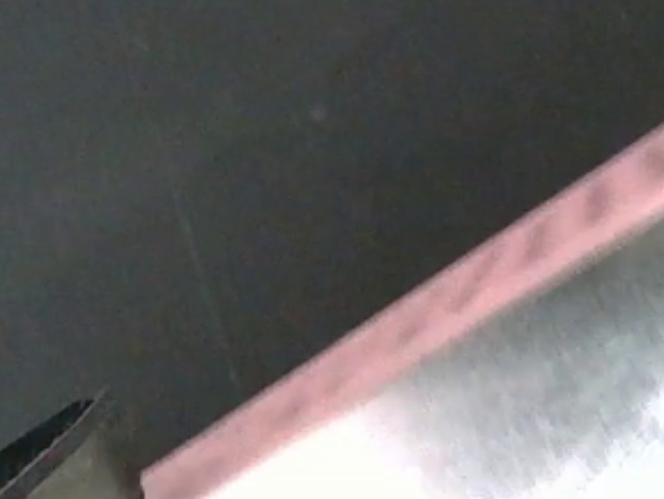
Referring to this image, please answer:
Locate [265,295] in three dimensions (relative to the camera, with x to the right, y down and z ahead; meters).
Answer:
(-0.011, 0.007, 0.152)

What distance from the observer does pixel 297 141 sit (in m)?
0.15

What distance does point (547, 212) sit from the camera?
0.14 metres

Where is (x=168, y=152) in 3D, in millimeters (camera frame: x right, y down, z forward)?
(-27, -16, 152)

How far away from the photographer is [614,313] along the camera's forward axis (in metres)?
0.14

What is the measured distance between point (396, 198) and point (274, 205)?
2.0cm

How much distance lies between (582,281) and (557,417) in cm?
2.2

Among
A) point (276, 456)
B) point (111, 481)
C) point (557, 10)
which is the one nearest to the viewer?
point (111, 481)

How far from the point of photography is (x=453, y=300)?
5.46 inches

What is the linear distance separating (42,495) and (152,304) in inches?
3.19

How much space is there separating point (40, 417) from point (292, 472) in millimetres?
47

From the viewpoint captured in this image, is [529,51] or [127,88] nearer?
[529,51]

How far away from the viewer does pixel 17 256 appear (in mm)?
164

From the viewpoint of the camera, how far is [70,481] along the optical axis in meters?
0.08

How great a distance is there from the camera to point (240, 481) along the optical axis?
0.16 metres

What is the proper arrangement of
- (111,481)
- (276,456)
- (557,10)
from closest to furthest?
(111,481) < (557,10) < (276,456)

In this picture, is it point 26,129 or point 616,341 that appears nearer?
point 616,341

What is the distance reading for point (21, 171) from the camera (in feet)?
0.53

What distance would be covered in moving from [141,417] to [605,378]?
79 millimetres

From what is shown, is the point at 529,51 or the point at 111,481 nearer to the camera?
the point at 111,481

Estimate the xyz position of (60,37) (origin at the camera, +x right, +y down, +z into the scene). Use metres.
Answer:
(-0.046, -0.036, 0.154)

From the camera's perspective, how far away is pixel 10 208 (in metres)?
0.16
